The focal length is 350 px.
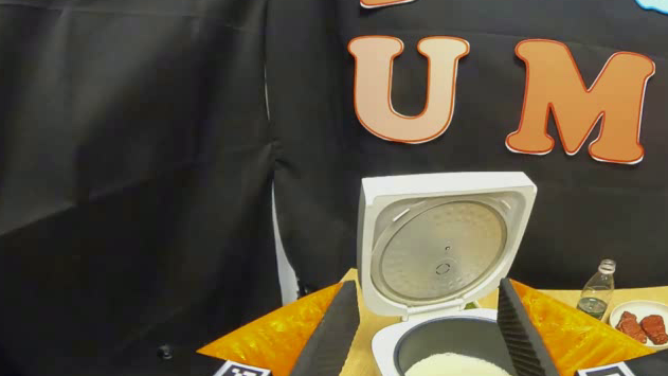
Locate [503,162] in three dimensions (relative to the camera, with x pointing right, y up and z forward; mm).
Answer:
(403, 64, 734)

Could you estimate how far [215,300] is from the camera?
87.8cm

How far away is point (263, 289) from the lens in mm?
1073

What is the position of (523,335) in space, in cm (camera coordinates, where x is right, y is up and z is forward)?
(6.1, -6.2, 9.6)

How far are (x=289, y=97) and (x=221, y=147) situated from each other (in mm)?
267

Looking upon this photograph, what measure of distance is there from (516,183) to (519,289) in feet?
0.965

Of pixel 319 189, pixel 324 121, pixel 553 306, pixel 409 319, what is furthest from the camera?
pixel 319 189

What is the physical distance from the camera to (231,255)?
93.8cm

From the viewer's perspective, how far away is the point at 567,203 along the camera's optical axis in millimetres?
680

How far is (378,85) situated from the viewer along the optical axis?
843 mm

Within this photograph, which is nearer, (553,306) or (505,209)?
(553,306)

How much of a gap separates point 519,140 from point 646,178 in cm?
36.1

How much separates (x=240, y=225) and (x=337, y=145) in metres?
0.393

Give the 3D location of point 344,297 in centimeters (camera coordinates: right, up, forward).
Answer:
(0.2, -5.5, 14.5)

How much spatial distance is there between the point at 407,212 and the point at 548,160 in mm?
526

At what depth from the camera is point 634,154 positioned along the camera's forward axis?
0.559 metres

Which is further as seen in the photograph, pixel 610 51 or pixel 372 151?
pixel 372 151

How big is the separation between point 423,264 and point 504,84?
0.537m

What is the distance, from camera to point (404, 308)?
0.454 m

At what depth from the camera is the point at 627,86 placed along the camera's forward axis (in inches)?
20.56

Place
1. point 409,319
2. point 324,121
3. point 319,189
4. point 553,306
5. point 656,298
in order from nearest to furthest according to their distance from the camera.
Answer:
point 553,306 < point 409,319 < point 656,298 < point 324,121 < point 319,189

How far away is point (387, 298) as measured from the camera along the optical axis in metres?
0.445

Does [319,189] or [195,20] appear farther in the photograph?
[319,189]
